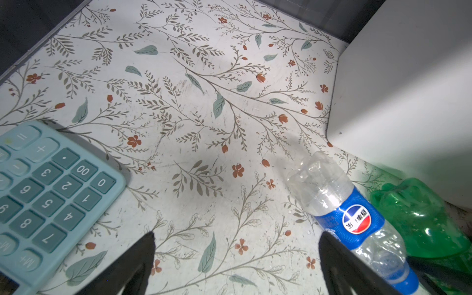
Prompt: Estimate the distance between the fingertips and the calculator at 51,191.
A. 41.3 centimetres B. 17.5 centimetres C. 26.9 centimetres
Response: B.

